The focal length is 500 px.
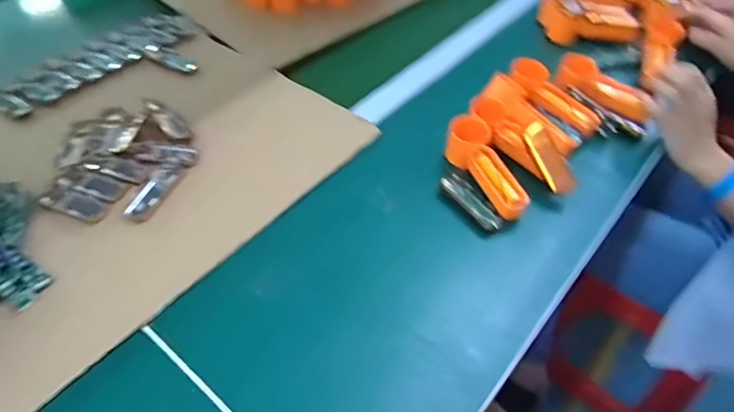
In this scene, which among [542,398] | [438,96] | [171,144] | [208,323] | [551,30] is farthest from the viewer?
[542,398]

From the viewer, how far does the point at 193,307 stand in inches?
18.12

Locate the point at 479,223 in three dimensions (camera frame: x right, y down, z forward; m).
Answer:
(0.118, 0.018, 0.527)

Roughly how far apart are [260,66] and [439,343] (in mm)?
458

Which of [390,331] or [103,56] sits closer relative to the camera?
[390,331]

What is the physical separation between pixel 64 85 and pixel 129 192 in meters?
0.23

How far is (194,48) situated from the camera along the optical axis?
727 millimetres

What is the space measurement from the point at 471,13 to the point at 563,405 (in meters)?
0.77

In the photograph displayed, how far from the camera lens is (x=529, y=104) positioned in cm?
61.5

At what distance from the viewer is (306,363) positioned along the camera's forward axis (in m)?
0.46

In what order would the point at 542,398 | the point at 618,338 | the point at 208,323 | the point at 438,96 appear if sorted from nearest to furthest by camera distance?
the point at 208,323, the point at 438,96, the point at 542,398, the point at 618,338

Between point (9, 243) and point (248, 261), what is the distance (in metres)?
0.24

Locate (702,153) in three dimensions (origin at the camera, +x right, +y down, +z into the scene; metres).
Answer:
(0.409, -0.064, 0.612)

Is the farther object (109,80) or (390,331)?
(109,80)

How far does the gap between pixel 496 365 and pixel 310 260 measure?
0.20 metres

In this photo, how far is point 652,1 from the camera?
2.576 feet

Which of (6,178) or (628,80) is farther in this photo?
(628,80)

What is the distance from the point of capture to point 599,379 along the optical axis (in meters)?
1.27

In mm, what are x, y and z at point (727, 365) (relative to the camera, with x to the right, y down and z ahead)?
(518, 229, 722)

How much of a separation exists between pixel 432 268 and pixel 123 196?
339mm

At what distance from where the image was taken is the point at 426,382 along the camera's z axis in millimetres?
465

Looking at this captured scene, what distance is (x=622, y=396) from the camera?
1.26 metres

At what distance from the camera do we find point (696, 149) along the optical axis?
612 mm
